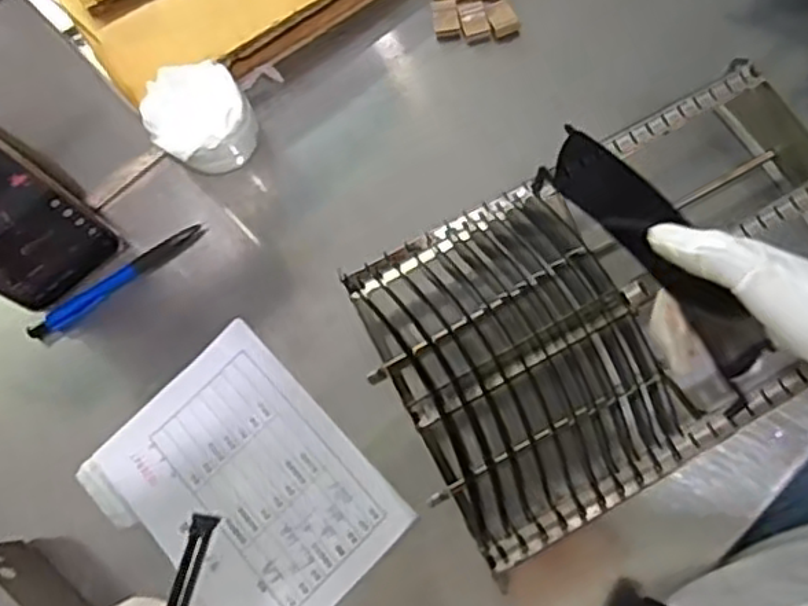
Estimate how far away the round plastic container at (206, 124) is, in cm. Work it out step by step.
Edges: (140, 116), (255, 116)
Real size across the view ≈ 8.3 cm
Size in the image = 255 - 140 = 115 px
Focal length ≈ 790 px
Distance = focal length * real size / size in the image = 790 * 8.3 / 115 = 57.0 cm
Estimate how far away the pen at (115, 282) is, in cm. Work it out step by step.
Edges: (32, 338), (200, 225)
Real size across the view ≈ 14.4 cm
Size in the image = sqrt((200 - 32)^2 + (338 - 225)^2) = 202 px
Distance = focal length * real size / size in the image = 790 * 14.4 / 202 = 56.3 cm
